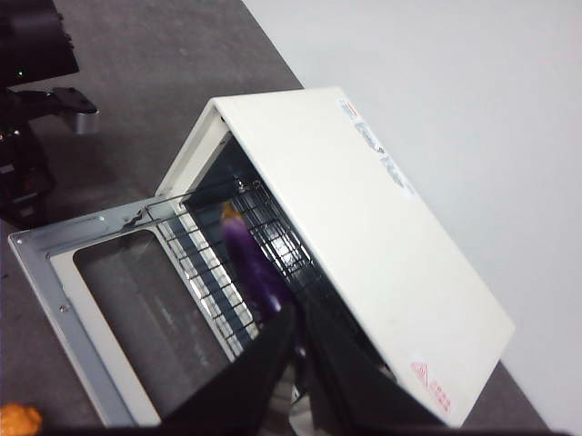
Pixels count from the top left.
In this picture, how far from the camera is the surface at (402, 342)? ~0.345 meters
In this picture, how far from the camera is the surface at (189, 340)? ~0.457 meters
In this picture, how far from the camera is the surface at (336, 368)? ~0.081 meters
In this picture, how far from the camera is the surface at (416, 276)? ~0.404 meters
In this picture, how far from the camera is the surface at (323, 411)? ~0.087 meters
In this picture, how far from the camera is the surface at (15, 393)? ~0.347 meters
Work out how far the surface at (323, 411) is from the surface at (15, 393). ~0.374 meters
